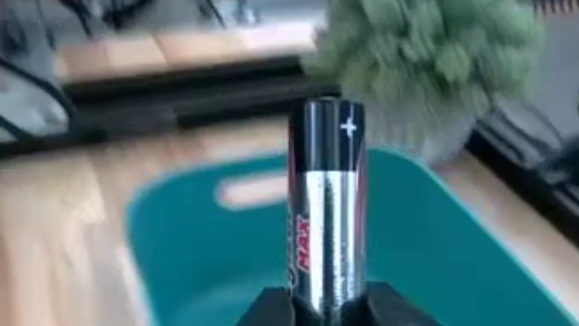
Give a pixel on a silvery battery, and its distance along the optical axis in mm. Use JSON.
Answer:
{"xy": [328, 212], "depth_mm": 104}

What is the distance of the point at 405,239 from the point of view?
0.290 m

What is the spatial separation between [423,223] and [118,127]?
23.6 centimetres

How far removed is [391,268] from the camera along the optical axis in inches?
11.89

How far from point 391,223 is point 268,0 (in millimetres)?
2729

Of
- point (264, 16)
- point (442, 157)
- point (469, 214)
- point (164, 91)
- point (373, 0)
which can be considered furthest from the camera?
point (264, 16)

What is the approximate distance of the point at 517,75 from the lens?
0.357 meters

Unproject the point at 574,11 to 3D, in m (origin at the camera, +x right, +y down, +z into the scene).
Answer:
(1.482, -0.782, 3.171)

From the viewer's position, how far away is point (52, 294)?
0.982 ft

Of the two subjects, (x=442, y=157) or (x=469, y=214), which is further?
(x=442, y=157)

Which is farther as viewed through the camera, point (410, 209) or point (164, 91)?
point (164, 91)

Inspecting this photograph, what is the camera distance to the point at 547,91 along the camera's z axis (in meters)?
2.433

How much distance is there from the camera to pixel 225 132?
438 millimetres

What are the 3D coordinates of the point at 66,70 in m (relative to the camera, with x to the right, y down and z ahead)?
(-0.183, -0.075, 0.472)

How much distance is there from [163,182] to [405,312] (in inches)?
7.28

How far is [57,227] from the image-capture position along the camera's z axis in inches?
13.47

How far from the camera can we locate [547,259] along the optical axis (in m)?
0.355

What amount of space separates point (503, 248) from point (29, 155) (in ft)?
1.020
